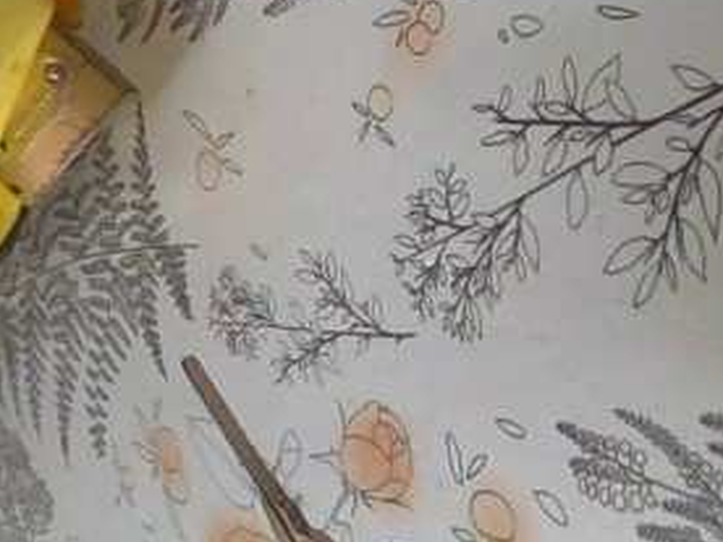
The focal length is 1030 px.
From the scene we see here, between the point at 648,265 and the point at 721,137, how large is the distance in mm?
18

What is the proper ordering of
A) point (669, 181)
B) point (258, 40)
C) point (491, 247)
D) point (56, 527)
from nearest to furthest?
point (669, 181)
point (491, 247)
point (258, 40)
point (56, 527)

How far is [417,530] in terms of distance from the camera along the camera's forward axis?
0.540ft

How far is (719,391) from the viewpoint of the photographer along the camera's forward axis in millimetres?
120

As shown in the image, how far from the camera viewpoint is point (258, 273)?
189 mm

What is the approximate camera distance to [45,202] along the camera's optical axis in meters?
0.261

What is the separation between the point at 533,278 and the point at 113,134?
0.122m

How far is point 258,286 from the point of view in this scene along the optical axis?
0.190 metres

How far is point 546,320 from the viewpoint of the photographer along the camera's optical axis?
138mm

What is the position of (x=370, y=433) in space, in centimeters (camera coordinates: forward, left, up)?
(17.1, -0.1, -2.7)

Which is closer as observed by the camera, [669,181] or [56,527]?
[669,181]

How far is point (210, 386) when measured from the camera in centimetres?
20.5

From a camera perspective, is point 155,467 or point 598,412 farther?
point 155,467

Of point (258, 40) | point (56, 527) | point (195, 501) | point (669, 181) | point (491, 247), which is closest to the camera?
point (669, 181)

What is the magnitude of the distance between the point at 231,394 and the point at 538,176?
9.1cm

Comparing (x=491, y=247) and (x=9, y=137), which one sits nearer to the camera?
(x=491, y=247)

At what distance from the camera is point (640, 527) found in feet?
0.430

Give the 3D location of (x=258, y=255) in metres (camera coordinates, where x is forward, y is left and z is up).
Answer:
(0.189, 0.019, 0.003)

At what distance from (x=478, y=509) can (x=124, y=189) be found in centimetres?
11.4

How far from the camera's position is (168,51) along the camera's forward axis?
0.669ft

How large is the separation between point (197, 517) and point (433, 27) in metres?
0.123

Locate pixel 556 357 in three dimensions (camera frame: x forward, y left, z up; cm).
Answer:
(13.8, -2.6, -1.2)

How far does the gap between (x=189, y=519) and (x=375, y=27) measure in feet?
0.395
